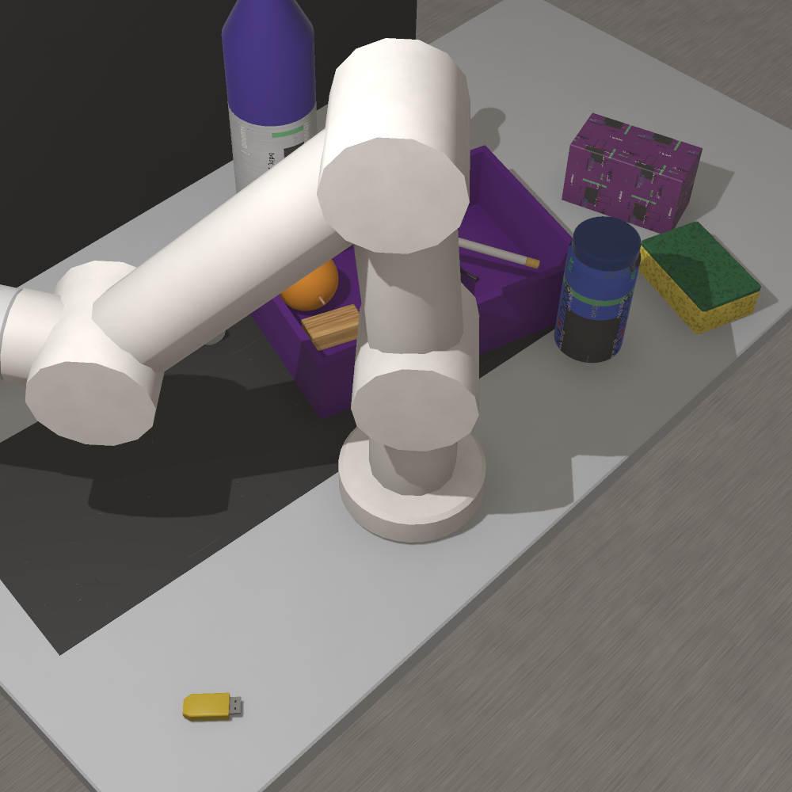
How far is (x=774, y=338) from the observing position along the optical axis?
84.20 inches

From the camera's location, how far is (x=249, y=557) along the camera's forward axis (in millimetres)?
1122

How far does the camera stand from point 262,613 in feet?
3.56

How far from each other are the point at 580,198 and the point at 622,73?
262 millimetres

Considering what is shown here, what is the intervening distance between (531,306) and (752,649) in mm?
739

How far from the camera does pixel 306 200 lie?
2.892 feet

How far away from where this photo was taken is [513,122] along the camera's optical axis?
152.9cm

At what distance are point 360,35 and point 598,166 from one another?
1.956 feet

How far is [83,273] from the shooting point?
102.2 cm

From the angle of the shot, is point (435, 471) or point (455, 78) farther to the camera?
point (435, 471)

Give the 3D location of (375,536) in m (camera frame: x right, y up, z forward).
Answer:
(-0.018, -0.124, 1.140)

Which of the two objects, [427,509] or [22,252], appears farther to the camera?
[22,252]

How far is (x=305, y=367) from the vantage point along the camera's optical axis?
120.8cm

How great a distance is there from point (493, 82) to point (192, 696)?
87.8 cm

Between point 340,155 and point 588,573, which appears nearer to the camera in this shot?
point 340,155

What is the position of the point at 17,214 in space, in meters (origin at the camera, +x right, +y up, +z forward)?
(-0.454, 0.218, 1.549)

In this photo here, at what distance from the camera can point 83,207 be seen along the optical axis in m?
1.62
